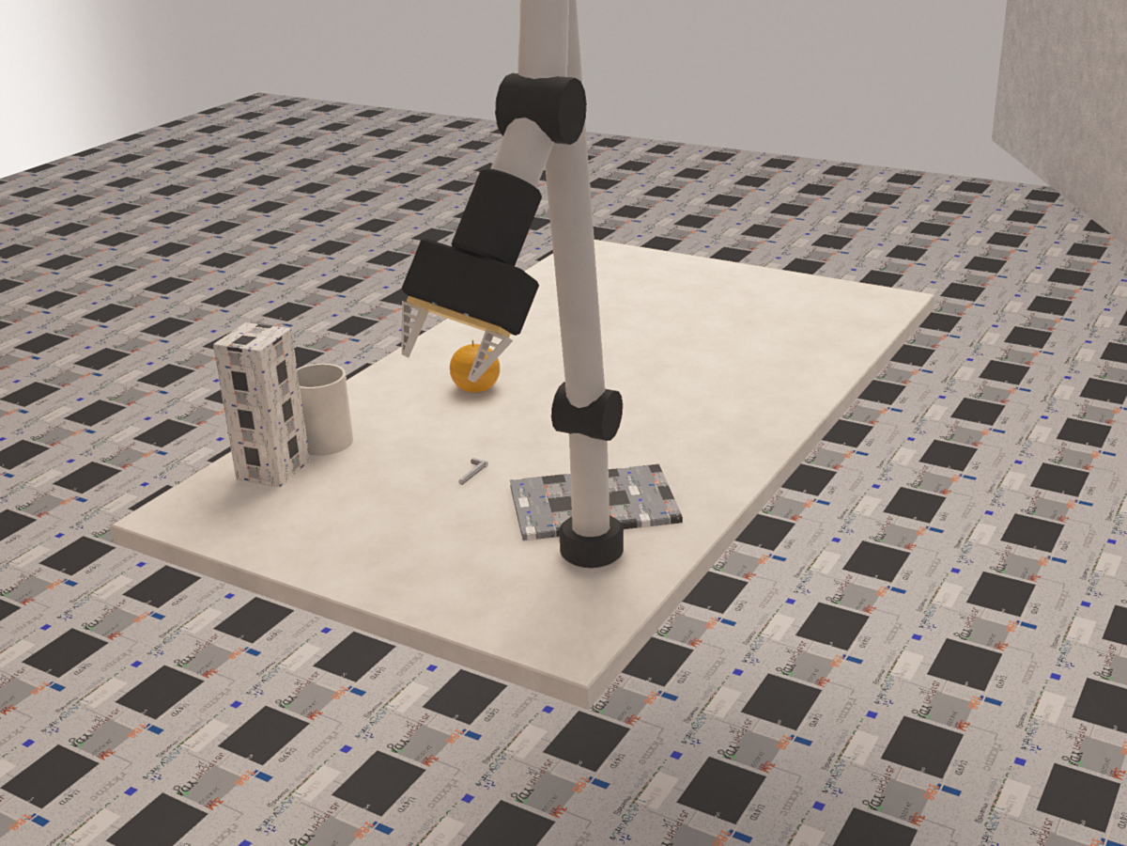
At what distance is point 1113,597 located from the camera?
303.6 centimetres

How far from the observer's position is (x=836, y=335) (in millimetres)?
2107

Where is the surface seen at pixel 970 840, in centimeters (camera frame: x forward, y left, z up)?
(239.6, -72.8, -74.6)

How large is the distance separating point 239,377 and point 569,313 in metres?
0.503

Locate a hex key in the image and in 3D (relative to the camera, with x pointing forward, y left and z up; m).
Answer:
(473,471), at (1.747, 0.117, -0.063)

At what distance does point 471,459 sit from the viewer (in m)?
1.775

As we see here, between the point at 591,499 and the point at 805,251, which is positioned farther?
the point at 805,251

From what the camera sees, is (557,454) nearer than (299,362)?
Yes

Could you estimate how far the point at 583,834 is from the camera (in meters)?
2.446

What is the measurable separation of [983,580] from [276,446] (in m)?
1.967

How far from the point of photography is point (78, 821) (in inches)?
99.41

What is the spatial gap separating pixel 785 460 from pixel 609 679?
48.6cm

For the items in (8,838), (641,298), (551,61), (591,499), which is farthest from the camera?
(8,838)

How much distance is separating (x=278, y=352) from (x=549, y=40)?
2.198ft

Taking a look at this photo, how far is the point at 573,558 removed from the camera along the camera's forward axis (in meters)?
1.545

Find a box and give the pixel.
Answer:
[262, 403]

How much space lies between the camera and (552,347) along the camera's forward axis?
210.6 centimetres

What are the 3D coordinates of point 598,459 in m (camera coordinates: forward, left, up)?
(1.499, -0.039, -0.040)

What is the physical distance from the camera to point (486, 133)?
6.768 meters
